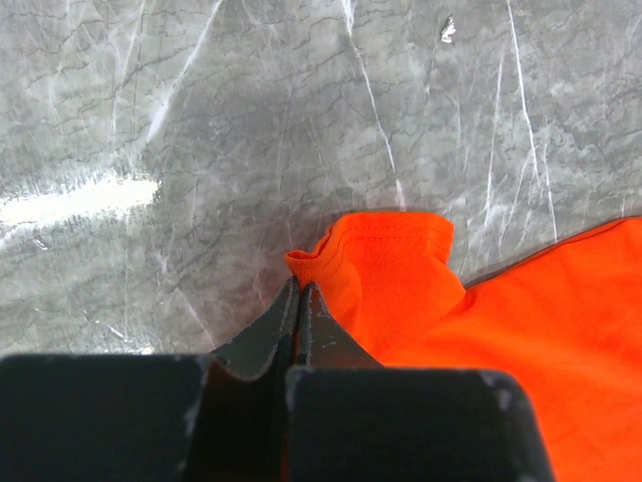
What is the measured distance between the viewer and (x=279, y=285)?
20.8cm

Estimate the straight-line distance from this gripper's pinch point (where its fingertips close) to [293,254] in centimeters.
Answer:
1.5

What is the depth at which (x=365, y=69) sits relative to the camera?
7.99 inches

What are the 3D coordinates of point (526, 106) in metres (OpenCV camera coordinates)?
(0.127, -0.084, 0.239)

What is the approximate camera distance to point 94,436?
0.030m

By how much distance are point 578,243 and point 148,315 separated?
272mm

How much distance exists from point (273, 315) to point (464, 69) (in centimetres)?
19.0

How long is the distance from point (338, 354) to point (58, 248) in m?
0.152

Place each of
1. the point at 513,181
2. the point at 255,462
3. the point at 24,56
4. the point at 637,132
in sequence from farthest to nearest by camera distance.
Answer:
the point at 637,132
the point at 513,181
the point at 24,56
the point at 255,462

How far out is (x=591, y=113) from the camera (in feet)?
0.842

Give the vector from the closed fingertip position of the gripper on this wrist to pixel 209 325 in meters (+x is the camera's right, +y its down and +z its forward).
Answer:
(-0.050, 0.024, 0.050)

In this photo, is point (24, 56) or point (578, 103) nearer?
point (24, 56)

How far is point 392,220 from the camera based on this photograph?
21.4 cm

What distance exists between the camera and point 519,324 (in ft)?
0.822

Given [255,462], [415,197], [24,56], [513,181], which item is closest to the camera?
[255,462]

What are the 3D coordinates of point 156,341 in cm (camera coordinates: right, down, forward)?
(-8.0, 4.8, 19.3)

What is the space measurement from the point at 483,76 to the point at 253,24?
13.3 cm

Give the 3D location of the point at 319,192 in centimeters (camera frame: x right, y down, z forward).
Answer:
(0.0, -2.7, 20.6)

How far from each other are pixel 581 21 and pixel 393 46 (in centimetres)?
13.3

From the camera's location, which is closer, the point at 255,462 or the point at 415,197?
the point at 255,462

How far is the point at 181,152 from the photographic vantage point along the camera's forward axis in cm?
18.2

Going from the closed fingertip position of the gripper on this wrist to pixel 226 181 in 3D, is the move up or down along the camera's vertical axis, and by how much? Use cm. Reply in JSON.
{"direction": "up", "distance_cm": 4.8}

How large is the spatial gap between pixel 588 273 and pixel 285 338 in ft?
0.850

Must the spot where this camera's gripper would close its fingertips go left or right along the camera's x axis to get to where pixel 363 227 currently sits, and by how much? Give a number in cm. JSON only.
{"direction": "right", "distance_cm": 2.9}

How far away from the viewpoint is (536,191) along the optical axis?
25.2cm

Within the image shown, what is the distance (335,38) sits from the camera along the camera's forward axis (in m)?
0.195

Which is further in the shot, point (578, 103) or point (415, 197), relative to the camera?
point (578, 103)
